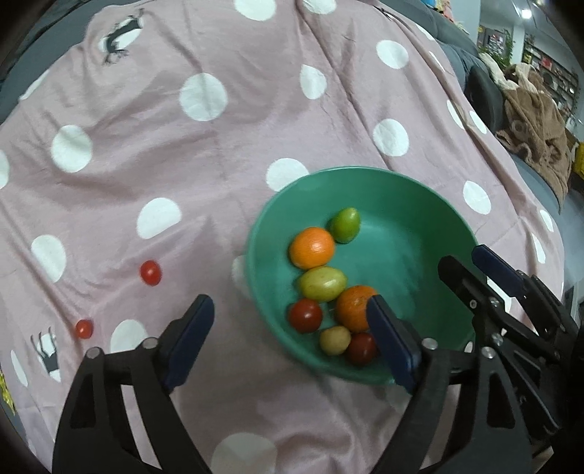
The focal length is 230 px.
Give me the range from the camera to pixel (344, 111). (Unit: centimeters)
34.2 centimeters.
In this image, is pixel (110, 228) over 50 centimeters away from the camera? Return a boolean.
false
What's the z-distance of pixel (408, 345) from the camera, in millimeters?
Around 70 millimeters.
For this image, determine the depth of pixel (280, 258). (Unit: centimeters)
About 21.8 centimeters from the camera.
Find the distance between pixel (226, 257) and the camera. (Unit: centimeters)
Looks like 21.7 centimeters.
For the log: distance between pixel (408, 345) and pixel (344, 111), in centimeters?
About 38.2 centimeters.
